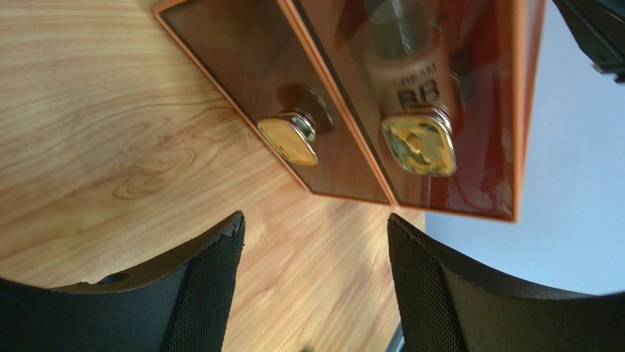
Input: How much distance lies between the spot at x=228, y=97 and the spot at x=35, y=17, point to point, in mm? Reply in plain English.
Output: The direct distance between the spot at x=228, y=97 and the spot at x=35, y=17 works out to 85 mm.
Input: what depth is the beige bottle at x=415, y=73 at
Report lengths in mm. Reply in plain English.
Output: The distance between the lens and the beige bottle at x=415, y=73 is 117 mm.
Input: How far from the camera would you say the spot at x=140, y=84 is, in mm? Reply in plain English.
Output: The range from the camera to the spot at x=140, y=84 is 146 mm.
